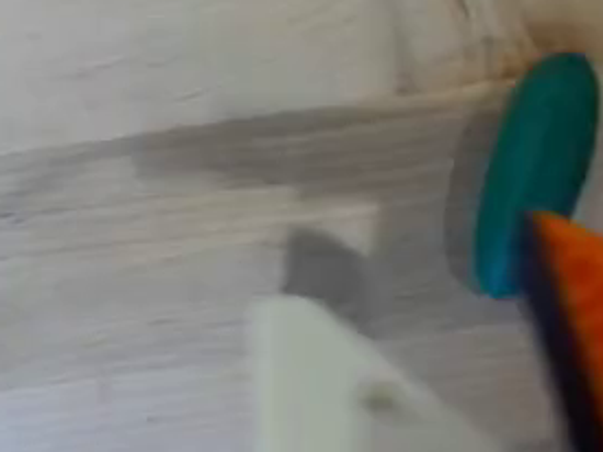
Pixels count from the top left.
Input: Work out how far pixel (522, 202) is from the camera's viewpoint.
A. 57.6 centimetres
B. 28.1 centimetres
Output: B.
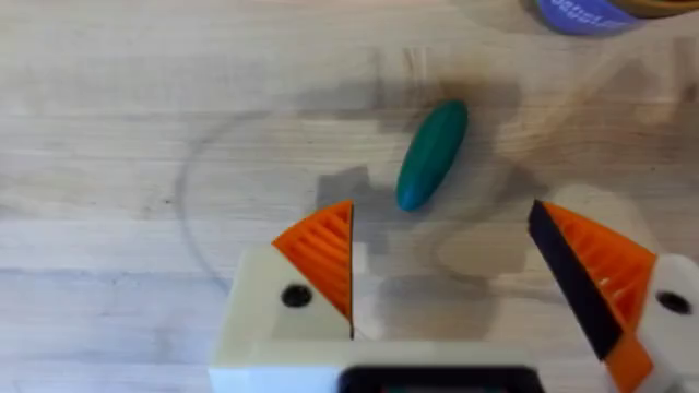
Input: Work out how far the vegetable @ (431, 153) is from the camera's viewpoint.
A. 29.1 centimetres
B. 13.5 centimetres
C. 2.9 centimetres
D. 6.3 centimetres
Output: A.
